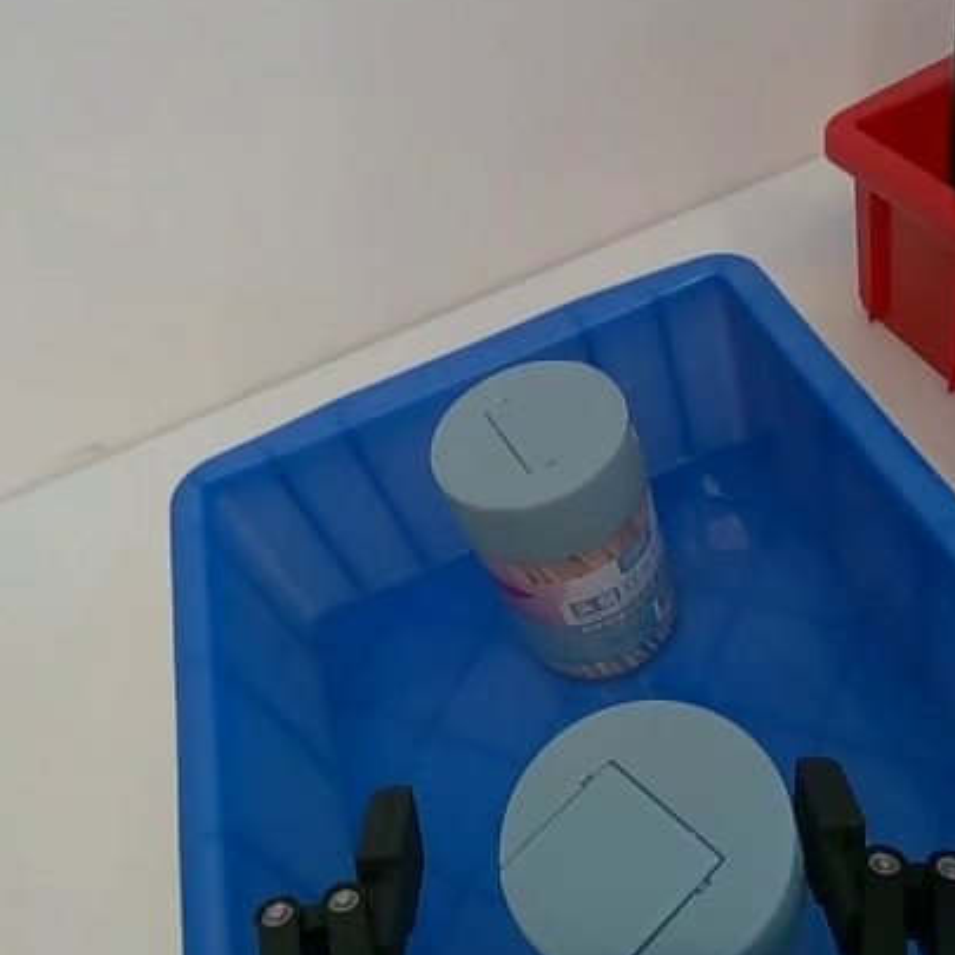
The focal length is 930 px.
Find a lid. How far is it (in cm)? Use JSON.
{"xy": [541, 477], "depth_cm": 19.9}
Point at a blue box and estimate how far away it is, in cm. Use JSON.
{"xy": [859, 623], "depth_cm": 24.9}
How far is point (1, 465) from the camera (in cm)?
37.3
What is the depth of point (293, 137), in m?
0.332
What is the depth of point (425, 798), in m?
0.248
